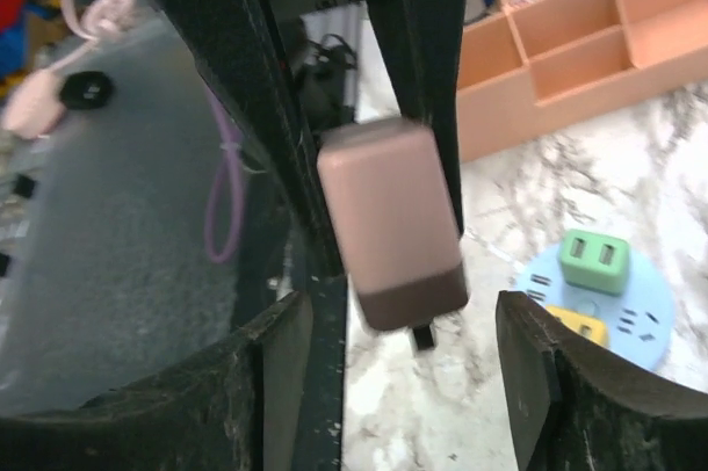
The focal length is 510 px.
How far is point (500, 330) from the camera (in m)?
0.143
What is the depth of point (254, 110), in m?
0.102
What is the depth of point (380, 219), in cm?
10.7
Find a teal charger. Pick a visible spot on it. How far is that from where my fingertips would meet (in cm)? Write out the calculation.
Where the fingertips would meet: at (405, 300), depth ≈ 14.9 cm
Teal charger: at (593, 254), depth ≈ 30.9 cm
Ahead = object depth - fingertip depth = 30.9 - 14.9 = 16.0 cm
Right of the fingertips ≈ 10.8 cm
Down from the fingertips ≈ -0.8 cm
Total distance = √(ahead² + right² + down²) = √(16.0² + 10.8² + (-0.8)²) = 19.3 cm
